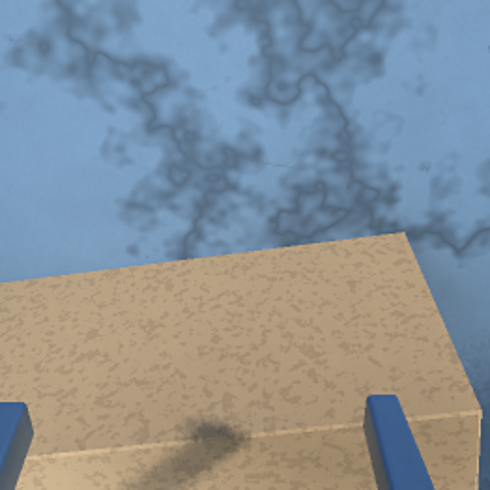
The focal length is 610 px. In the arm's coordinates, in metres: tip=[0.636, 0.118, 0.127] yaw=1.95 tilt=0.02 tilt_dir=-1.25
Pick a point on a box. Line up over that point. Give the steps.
Box: at (197, 404)
Spot straight below the gripper: (216, 179)
Gap right in the image ≈ -0.005 m
Gap up in the image ≈ -0.036 m
Image right, in the arm's axes = (cos(yaw), sin(yaw)) = (cos(1.95), sin(1.95)) = (-0.370, 0.929)
Image up, in the arm's axes = (-sin(yaw), cos(yaw)) = (-0.929, -0.370)
Move = gap right · image right + gap up · image up = -0.005 · (-0.370, 0.929) + (-0.036) · (-0.929, -0.370) = (0.035, 0.009) m
Goal = tip + move = (0.636, 0.118) + (0.035, 0.009) = (0.671, 0.127) m
Length of the move = √(0.035² + 0.009²) = 0.036 m
Already lined up (within 0.02 m)? 0.036 ≥ 0.02, so no
